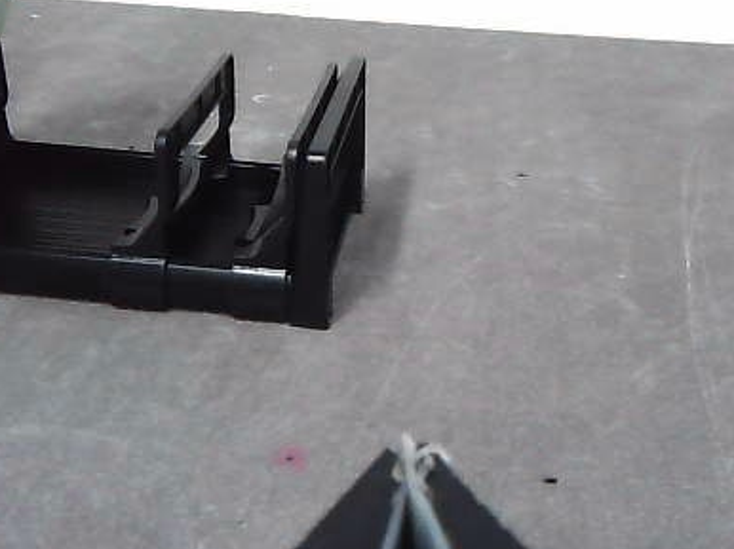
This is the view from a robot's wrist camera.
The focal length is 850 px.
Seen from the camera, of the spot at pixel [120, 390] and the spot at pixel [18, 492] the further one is the spot at pixel [120, 390].
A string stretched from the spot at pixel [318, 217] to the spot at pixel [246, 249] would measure 5.0 cm.
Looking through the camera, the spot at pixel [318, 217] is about 33.5 cm away.
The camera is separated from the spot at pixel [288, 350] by 34.7 cm.
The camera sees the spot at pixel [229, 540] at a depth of 26.3 cm.
